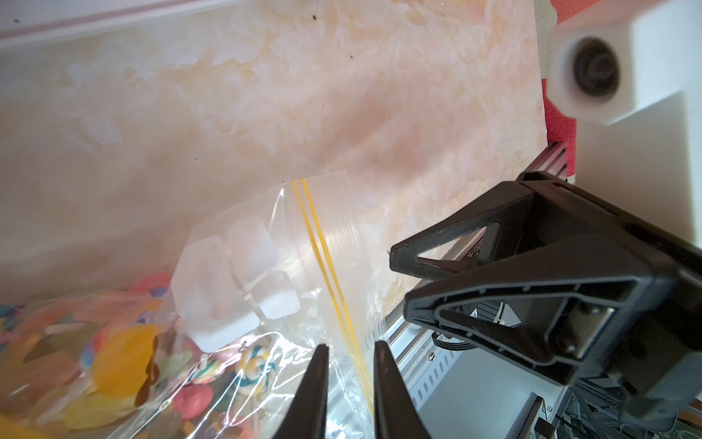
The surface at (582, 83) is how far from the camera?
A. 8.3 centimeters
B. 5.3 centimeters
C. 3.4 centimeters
A

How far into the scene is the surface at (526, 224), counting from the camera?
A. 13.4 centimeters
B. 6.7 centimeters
A

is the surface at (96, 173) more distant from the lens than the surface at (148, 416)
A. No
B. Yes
B

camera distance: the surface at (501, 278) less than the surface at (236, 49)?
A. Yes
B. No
A

